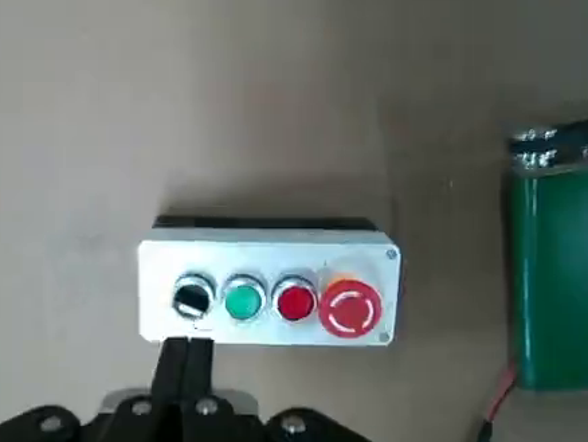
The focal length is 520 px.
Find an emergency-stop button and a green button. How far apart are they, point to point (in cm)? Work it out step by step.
Emergency-stop button: pixel (352, 304), depth ≈ 32.1 cm
Green button: pixel (240, 300), depth ≈ 33.3 cm
Offset across the image ≈ 6.8 cm
Depth offset = 33.3 - 32.1 = 1.2 cm
Distance = sqrt(offset across the image^2 + depth offset^2) = sqrt(6.8^2 + 1.2^2) = 6.9 cm
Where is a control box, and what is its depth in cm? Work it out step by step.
Pixel: (291, 282)
Edges: (138, 281), (399, 283)
Apparent size = sqrt((399 - 138)^2 + (283 - 281)^2) = 261 px
Real size ≈ 17.0 cm
Depth = focal length * real size / apparent size = 520 * 17.0 / 261 = 33.9 cm
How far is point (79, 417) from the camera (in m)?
0.440
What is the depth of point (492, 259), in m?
0.403
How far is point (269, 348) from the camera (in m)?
0.424
